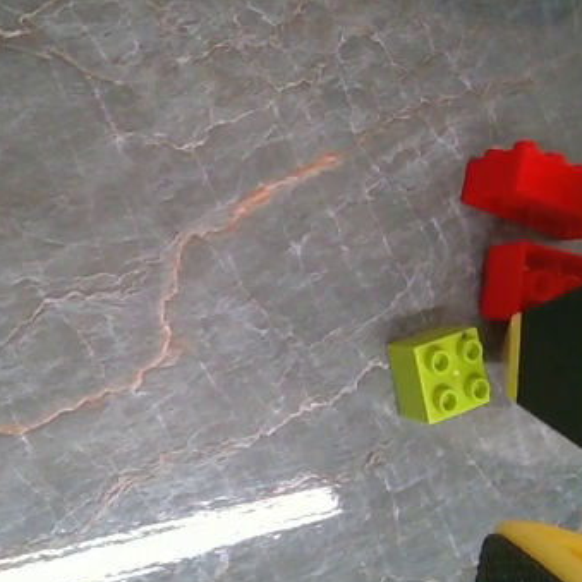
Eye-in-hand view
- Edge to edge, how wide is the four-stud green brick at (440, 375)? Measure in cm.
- 3.7 cm
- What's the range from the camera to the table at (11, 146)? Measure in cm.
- 22.4 cm
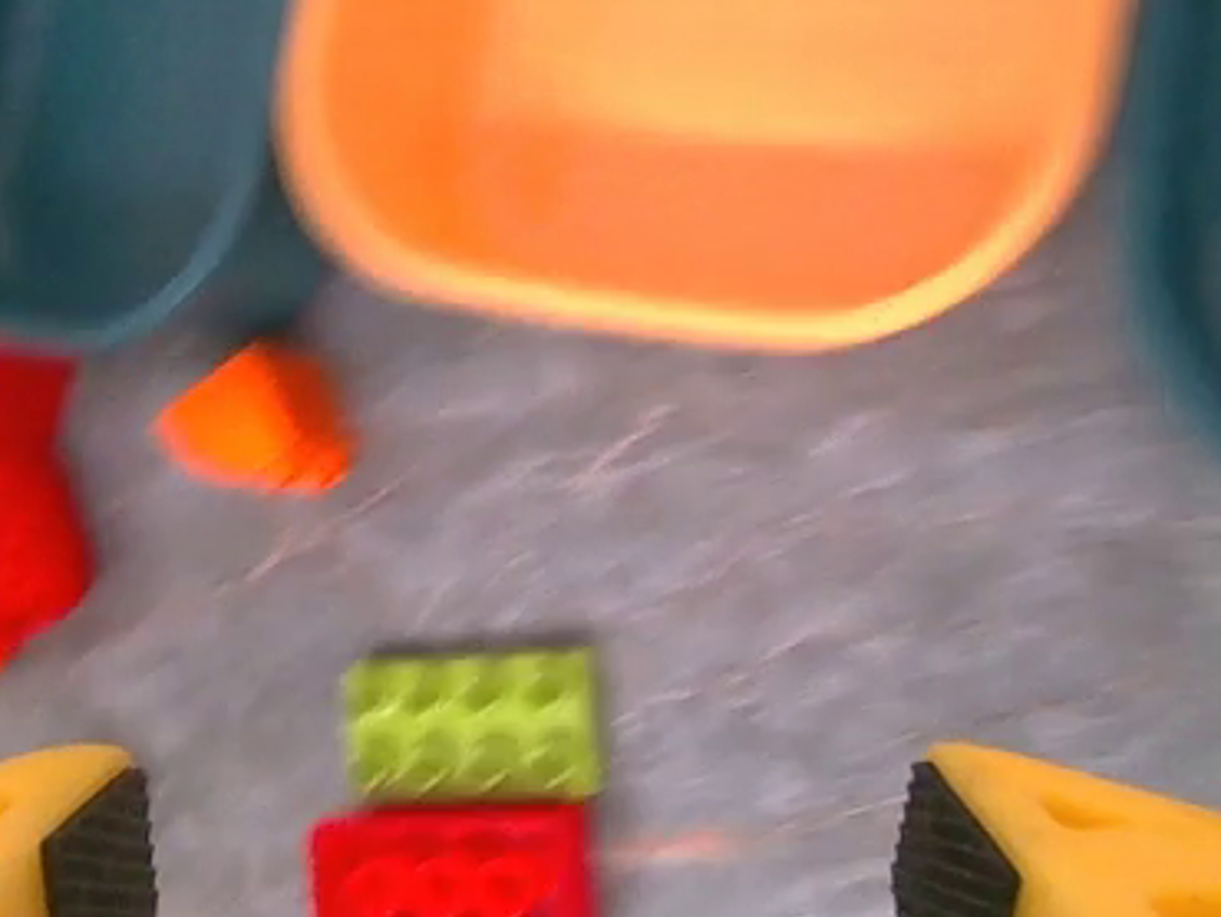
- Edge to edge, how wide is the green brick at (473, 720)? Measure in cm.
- 3.4 cm
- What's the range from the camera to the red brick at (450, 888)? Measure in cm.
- 28.8 cm
